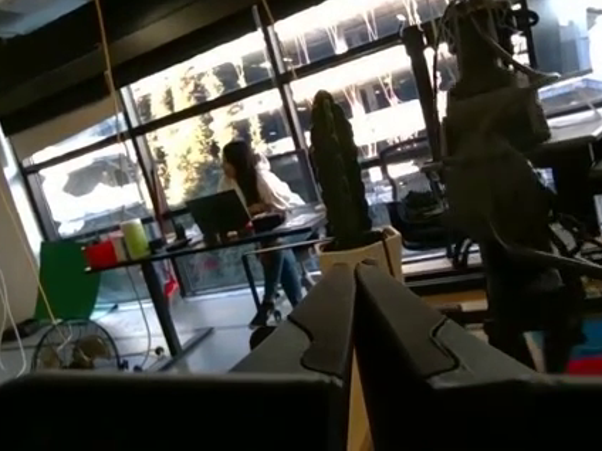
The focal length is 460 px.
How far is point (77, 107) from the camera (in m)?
3.895
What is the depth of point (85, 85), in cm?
382.8
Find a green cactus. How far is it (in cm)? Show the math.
Position in the image: (334, 152)
Edge pixels: (316, 173), (358, 165)
Span in the image = √((358 - 316)² + (173 - 165)²) = 43 px
True span ≈ 6.4 cm
Depth = focal length × true span / span in the image = 460 × 6.4 / 43 = 68.5 cm
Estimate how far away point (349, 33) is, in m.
3.262
